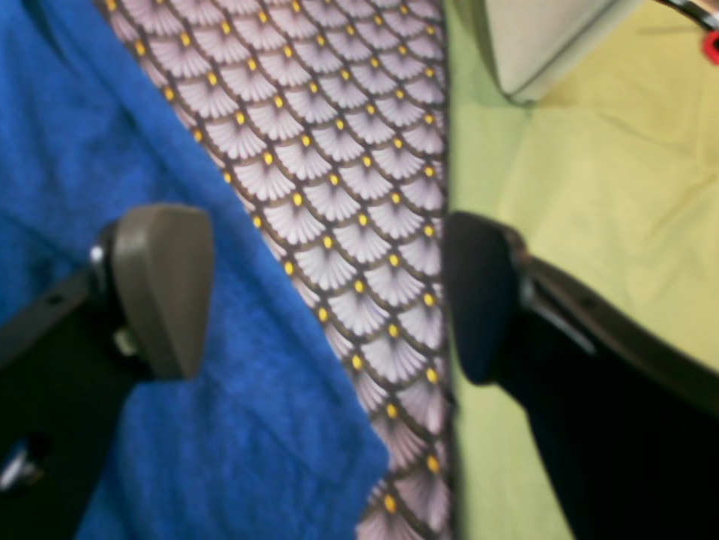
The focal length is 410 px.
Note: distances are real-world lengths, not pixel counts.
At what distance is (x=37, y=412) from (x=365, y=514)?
6.49 inches

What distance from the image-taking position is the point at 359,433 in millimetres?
192

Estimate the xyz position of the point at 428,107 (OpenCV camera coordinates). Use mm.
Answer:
(46, -109, 280)

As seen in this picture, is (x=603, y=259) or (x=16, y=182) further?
(x=603, y=259)

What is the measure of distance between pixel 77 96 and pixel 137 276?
0.177 m

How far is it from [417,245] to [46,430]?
0.202 metres

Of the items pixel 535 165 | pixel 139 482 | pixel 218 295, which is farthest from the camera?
pixel 535 165

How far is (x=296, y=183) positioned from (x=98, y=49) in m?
0.119

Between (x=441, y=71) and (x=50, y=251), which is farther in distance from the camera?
(x=441, y=71)

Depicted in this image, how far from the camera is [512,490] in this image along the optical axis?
0.206 meters

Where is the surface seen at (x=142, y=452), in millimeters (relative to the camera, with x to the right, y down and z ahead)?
(-87, 73, 157)

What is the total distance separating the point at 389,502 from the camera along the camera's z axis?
191 mm

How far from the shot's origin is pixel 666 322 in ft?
0.958

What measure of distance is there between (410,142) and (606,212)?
0.495 feet

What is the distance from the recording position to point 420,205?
9.85 inches

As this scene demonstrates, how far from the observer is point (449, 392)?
21.3 cm

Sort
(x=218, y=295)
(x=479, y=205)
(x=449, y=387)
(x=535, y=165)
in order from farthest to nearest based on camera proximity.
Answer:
(x=535, y=165)
(x=479, y=205)
(x=449, y=387)
(x=218, y=295)

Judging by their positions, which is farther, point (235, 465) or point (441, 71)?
point (441, 71)

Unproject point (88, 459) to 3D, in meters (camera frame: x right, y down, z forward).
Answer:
(-0.047, 0.033, 0.067)

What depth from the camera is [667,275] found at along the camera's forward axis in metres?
0.308

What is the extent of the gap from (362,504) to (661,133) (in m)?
0.390

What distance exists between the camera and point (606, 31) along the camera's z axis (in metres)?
0.263

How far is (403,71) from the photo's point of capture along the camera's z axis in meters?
0.285
